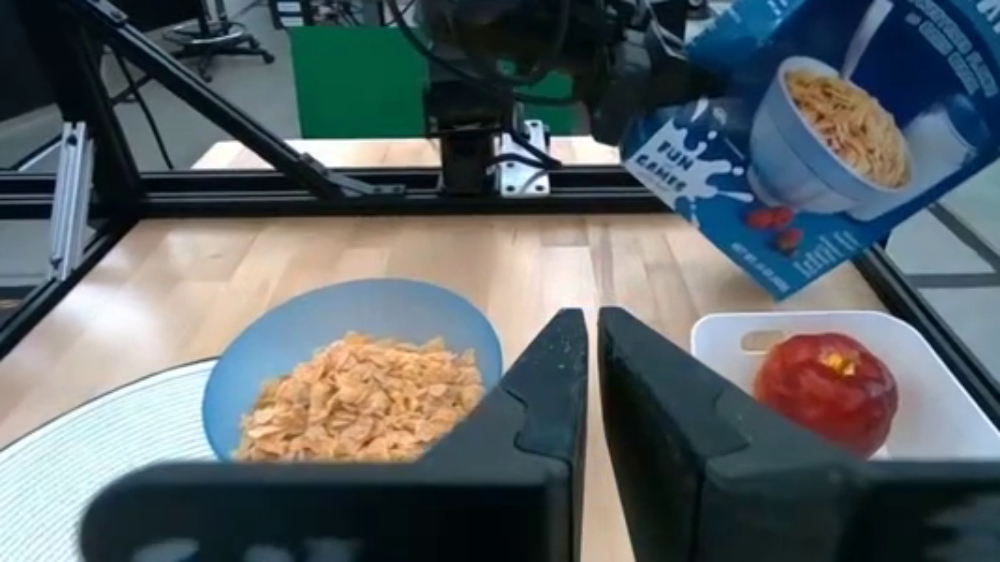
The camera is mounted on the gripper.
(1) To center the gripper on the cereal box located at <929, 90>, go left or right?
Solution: Easy: right.
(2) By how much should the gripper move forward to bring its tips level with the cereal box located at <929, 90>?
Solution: Roughly 289 millimeters.
